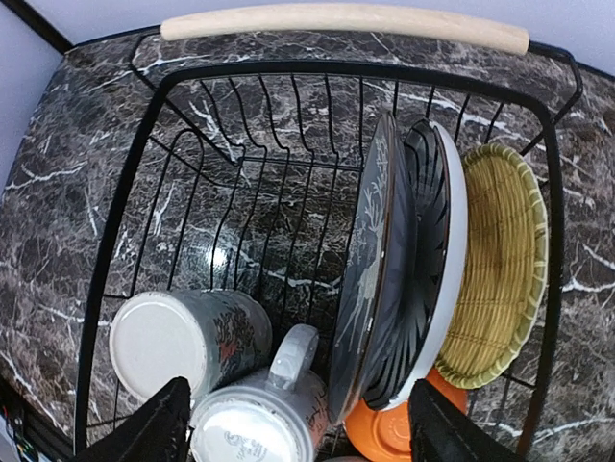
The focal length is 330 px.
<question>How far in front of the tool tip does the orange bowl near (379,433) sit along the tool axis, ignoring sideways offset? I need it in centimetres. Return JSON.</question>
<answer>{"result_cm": 6.7}</answer>
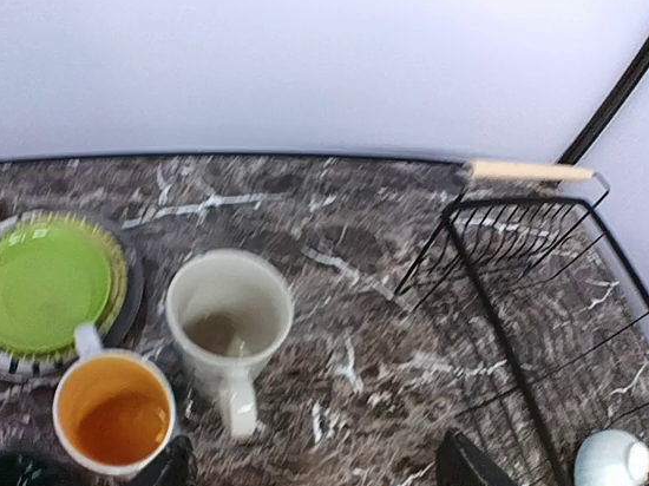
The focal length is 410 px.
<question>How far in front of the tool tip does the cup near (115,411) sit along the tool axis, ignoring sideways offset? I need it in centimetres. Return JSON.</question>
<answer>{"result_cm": 13.6}</answer>
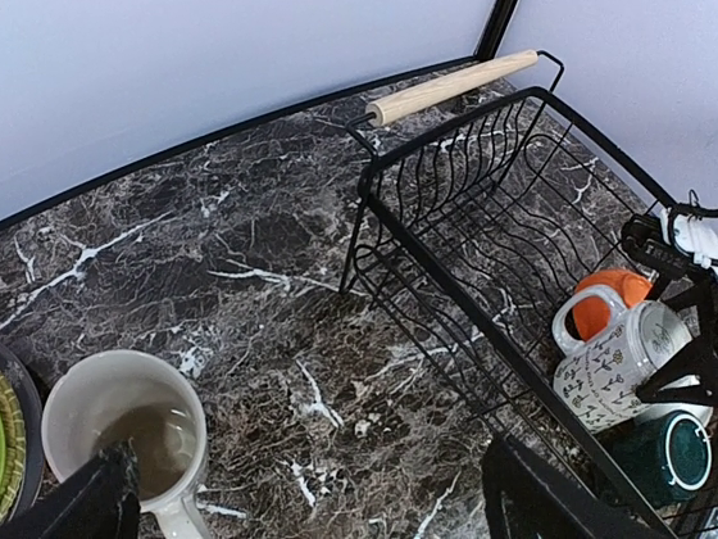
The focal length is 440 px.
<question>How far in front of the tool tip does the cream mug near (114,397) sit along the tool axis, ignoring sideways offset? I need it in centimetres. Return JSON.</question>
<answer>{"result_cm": 12.3}</answer>
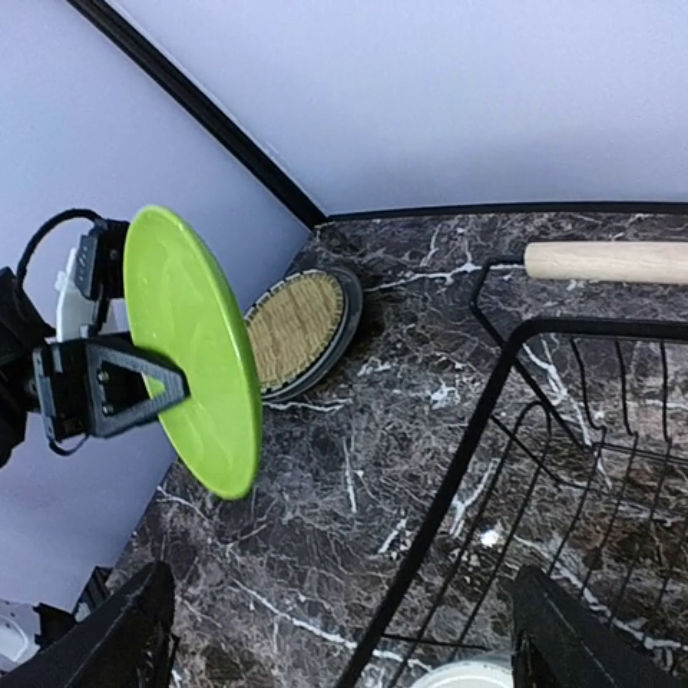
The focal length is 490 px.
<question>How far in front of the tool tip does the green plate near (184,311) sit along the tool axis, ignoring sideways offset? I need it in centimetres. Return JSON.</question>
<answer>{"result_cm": 16.3}</answer>
